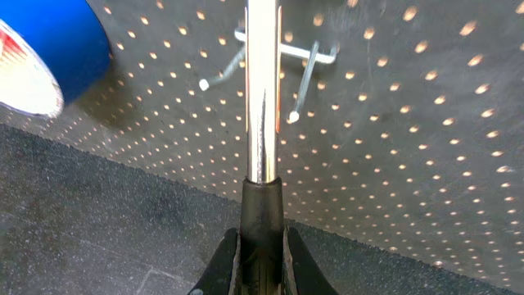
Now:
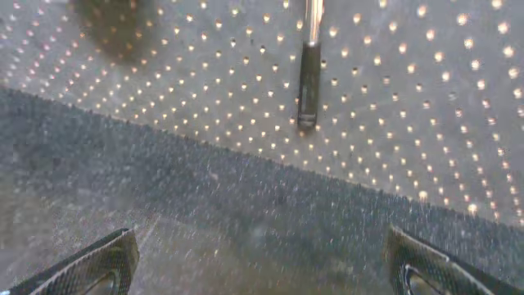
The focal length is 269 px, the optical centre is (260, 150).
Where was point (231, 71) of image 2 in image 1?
[210, 147]
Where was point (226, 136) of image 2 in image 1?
[212, 186]
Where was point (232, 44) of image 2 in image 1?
[209, 130]
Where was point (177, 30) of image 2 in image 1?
[156, 113]
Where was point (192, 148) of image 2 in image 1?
[182, 194]
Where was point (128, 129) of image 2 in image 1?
[122, 173]
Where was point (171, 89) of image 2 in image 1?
[158, 150]
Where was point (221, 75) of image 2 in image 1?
[202, 148]
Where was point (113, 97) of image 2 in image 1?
[106, 146]
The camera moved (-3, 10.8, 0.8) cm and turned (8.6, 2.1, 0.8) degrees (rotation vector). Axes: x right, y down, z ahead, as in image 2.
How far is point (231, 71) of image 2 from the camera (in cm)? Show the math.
Match in image 1: (210, 147)
Lens distortion: small
Without the rotation = (210, 147) rotated by (-8.6, -2.1, -0.8) degrees = (199, 189)
Parallax in y = 189 - 71 = 118 px
Pixels from centre = 189 - 150 = 39 px
Depth = (focal length * move down - pixels from centre * move ahead) / parallax = (269 * 10.8 - 39 * 0.8) / 118 = (2905.2 - 31.2) / 118 = 2874 / 118 = 24.4 cm
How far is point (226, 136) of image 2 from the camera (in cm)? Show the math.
Match in image 1: (212, 186)
Lens distortion: small
Without the rotation = (212, 186) rotated by (-8.6, -2.1, -0.8) degrees = (201, 229)
Parallax in y = 229 - 136 = 93 px
Pixels from centre = 229 - 150 = 79 px
Depth = (focal length * move down - pixels from centre * move ahead) / parallax = (269 * 10.8 - 79 * 0.8) / 93 = (2905.2 - 63.2) / 93 = 2842 / 93 = 30.6 cm
